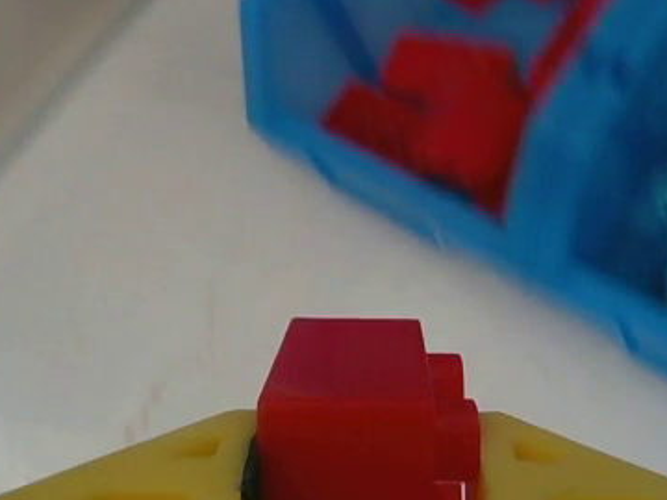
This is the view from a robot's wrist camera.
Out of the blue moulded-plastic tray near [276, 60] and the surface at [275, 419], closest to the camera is the surface at [275, 419].
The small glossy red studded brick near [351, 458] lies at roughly 8.1 cm from the camera.
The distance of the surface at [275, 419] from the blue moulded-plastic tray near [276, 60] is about 26.8 cm.
